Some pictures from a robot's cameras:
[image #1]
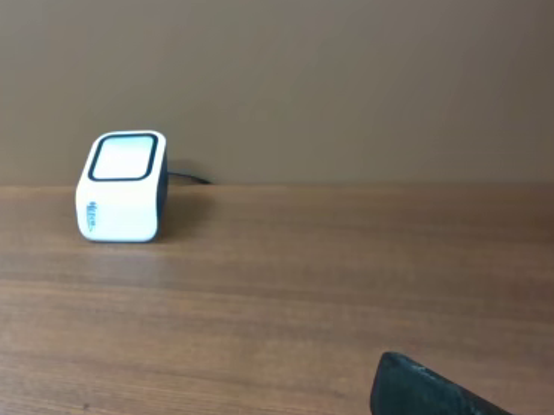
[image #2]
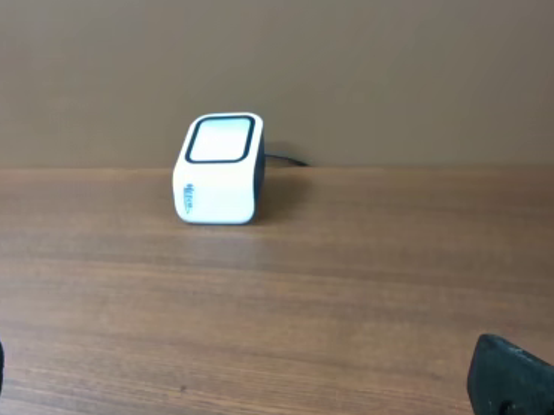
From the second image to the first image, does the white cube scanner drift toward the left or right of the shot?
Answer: Left.
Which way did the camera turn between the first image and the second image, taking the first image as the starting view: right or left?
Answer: Left.
